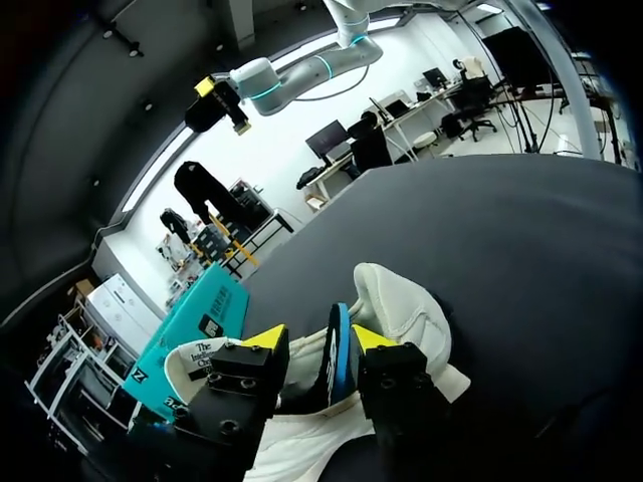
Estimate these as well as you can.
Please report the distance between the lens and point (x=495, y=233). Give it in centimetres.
19.2 cm
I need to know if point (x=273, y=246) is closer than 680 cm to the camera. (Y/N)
Y
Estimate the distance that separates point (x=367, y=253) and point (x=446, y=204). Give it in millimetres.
168 mm
